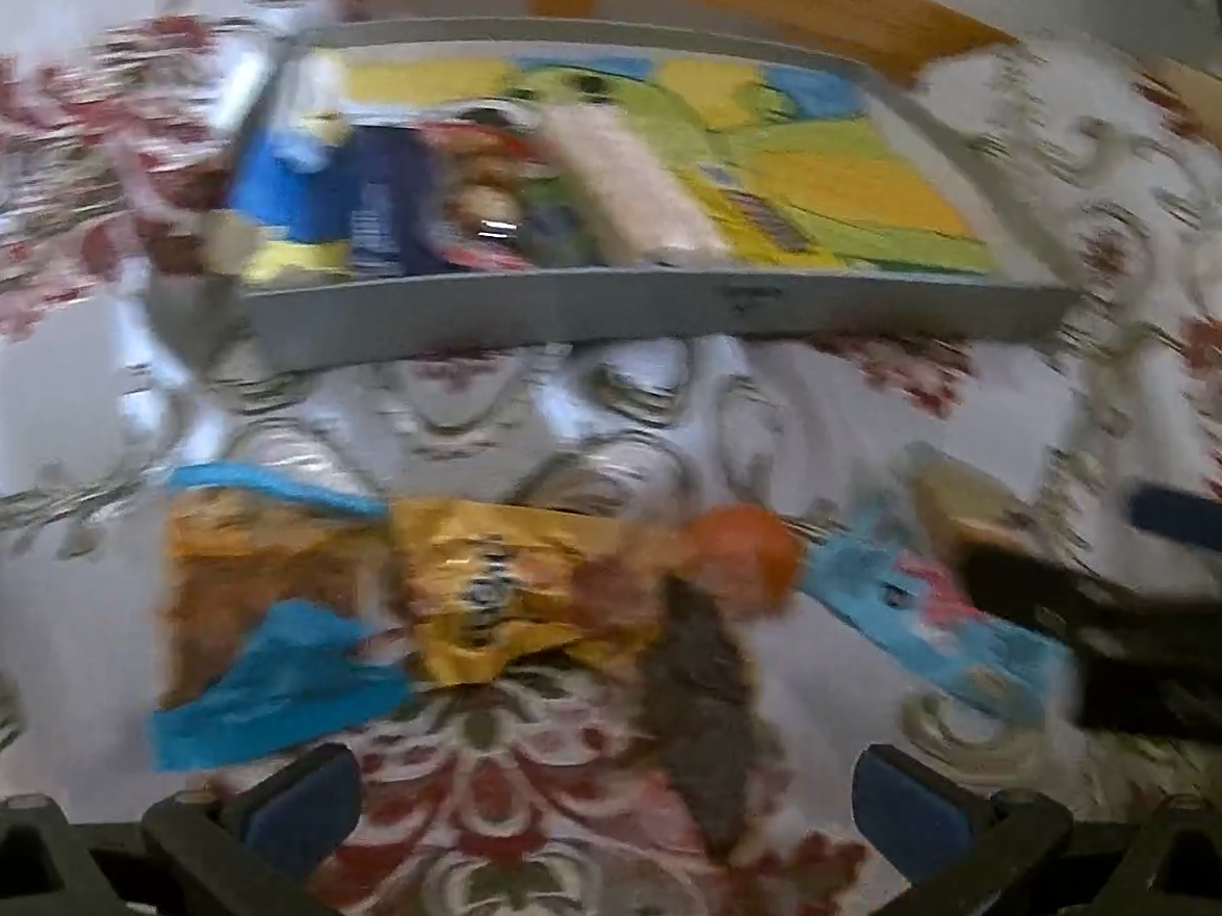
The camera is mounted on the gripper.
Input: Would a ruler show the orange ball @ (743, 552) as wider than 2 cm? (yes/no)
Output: Yes.
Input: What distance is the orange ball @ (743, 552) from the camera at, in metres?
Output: 0.223 m.
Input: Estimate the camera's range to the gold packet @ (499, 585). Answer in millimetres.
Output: 212 mm.
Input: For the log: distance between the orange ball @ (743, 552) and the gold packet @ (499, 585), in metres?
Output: 0.071 m.
